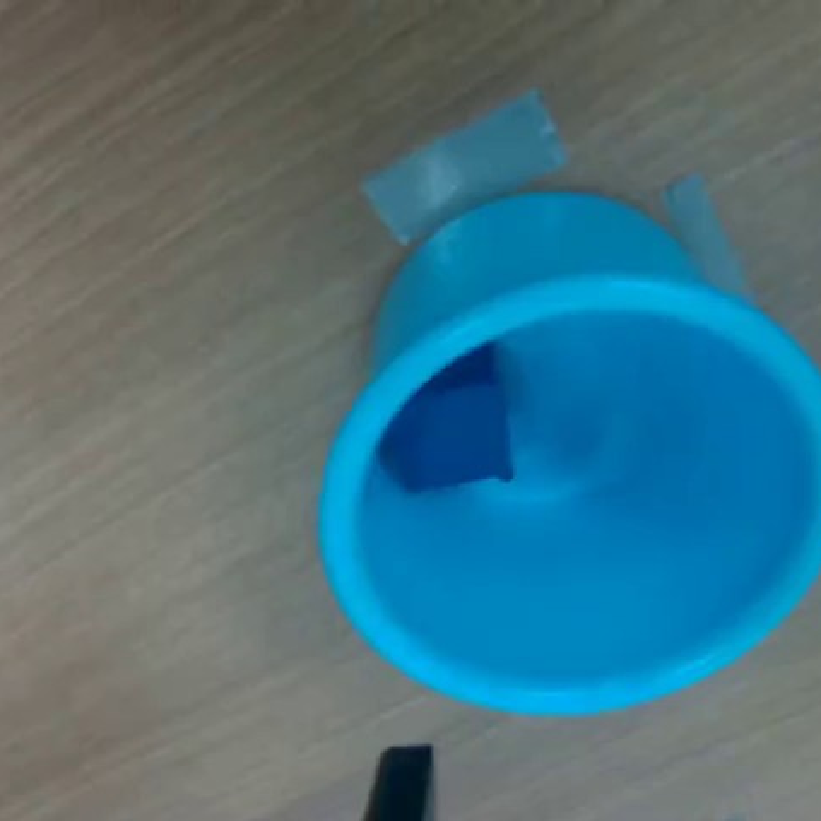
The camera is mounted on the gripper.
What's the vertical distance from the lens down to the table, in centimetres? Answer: 23.2cm.
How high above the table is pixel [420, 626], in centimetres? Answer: 6.7cm.
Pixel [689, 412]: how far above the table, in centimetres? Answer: 2.5cm.
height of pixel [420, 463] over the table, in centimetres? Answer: 3.2cm.
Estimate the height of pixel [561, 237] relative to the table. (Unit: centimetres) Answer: 3.7cm.
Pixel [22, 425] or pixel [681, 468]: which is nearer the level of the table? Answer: Pixel [22, 425].
